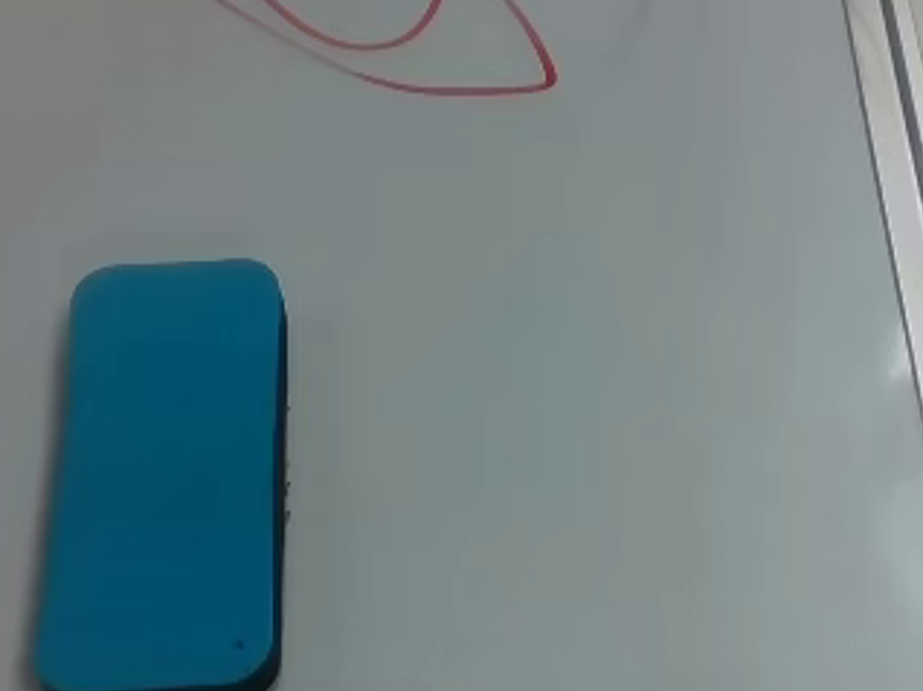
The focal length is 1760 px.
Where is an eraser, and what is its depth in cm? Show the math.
Position in the image: (166, 486)
Edges: (51, 486), (286, 495)
Size in the image = √((286 − 51)² + (495 − 486)²) = 235 px
Actual size ≈ 6.0 cm
Distance from the camera = focal length × actual size / size in the image = 1760 × 6.0 / 235 = 44.9 cm
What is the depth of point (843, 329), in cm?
49.8
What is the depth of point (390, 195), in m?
0.530
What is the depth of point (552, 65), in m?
0.566
